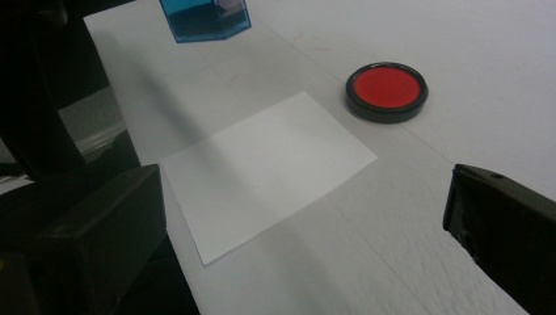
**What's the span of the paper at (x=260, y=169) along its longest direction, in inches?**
I'd say 5.7 in.

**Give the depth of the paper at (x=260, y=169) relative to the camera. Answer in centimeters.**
22.4 cm.

